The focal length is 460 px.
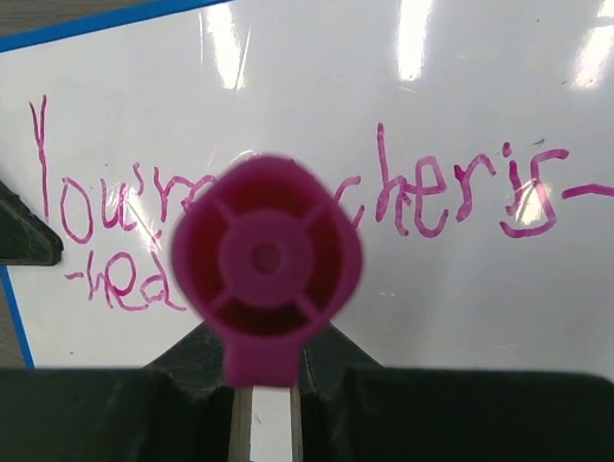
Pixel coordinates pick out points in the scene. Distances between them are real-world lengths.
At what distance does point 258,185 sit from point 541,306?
5.09 inches

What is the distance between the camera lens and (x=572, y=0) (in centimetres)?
13.2

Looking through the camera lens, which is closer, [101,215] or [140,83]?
[140,83]

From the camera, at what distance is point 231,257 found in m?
0.067

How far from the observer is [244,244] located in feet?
0.219

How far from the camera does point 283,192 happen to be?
0.227ft

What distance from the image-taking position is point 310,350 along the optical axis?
0.090m

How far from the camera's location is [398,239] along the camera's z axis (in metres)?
0.169

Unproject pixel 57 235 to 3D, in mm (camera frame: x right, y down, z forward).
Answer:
(-124, 2, 223)

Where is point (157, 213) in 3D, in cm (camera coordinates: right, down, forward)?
(-6.5, -0.7, 19.9)

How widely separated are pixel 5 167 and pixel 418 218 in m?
0.198

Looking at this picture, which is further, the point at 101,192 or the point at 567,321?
the point at 101,192

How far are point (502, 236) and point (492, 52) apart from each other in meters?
0.058

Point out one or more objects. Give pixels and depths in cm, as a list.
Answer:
- pink marker (265, 263): 6.7 cm

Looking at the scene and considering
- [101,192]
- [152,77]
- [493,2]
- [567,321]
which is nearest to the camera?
[493,2]

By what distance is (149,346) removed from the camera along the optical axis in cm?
22.5

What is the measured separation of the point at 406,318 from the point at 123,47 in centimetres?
15.3

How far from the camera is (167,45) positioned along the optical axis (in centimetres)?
17.4
